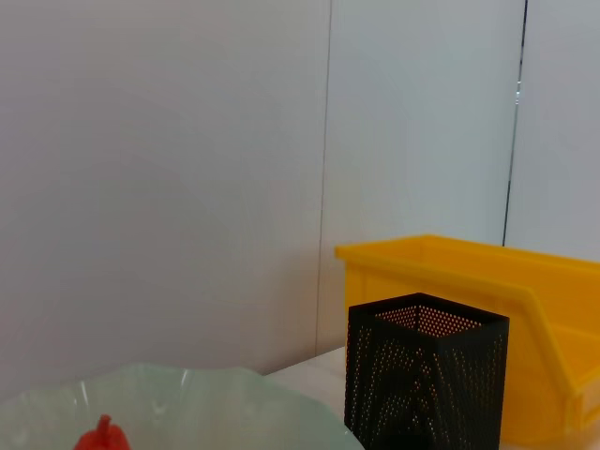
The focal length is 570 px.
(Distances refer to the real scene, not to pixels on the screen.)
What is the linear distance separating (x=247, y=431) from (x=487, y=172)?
56.4 centimetres

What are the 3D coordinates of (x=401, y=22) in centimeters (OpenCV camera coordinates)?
(11.6, -21.9, 61.6)

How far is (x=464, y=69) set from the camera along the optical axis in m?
0.717

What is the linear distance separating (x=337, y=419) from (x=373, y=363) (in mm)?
39

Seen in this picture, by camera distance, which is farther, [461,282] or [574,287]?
[574,287]

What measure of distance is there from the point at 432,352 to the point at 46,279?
0.253m

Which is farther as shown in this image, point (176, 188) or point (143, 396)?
point (176, 188)

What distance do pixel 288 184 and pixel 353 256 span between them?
9.4cm

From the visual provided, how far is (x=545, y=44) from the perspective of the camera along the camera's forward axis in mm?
791

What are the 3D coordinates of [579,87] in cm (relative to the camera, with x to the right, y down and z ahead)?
(38.1, -18.6, 76.9)

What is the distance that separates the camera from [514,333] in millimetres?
393

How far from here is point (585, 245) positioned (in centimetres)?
78.1

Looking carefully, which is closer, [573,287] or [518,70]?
[573,287]

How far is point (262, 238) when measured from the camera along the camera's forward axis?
0.515 metres

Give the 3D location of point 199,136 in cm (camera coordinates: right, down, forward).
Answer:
(-7.5, -7.2, 45.3)

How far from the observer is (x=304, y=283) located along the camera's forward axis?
1.850ft

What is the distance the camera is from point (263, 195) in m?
0.510

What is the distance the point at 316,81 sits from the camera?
1.762 ft

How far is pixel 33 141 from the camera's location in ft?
1.202

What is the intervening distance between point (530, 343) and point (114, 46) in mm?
346

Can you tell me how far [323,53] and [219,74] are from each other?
0.126 m

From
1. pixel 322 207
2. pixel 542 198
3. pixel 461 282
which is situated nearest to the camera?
pixel 461 282

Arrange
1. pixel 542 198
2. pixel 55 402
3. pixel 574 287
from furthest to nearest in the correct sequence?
1. pixel 542 198
2. pixel 574 287
3. pixel 55 402
